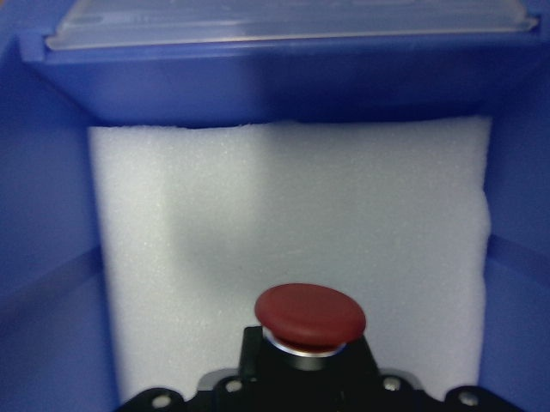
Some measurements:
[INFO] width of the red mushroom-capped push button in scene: 3.4 centimeters.
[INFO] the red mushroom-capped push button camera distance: 11.9 centimeters.
